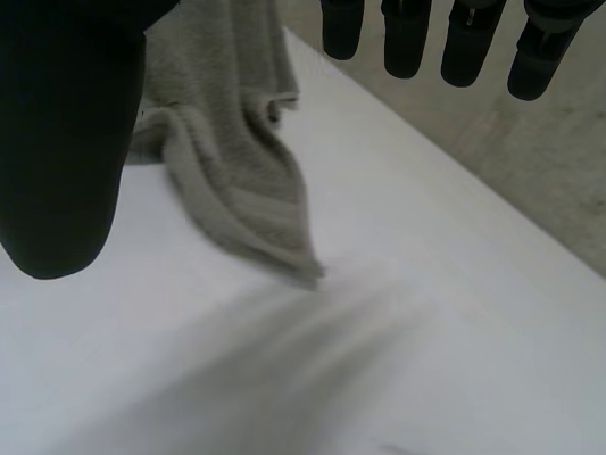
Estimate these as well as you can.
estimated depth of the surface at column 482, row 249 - 49.9 centimeters
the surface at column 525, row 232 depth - 60.6 centimeters
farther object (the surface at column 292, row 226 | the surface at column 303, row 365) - the surface at column 292, row 226
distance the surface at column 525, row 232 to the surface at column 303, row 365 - 46.1 centimeters
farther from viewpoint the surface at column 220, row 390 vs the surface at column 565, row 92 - the surface at column 565, row 92
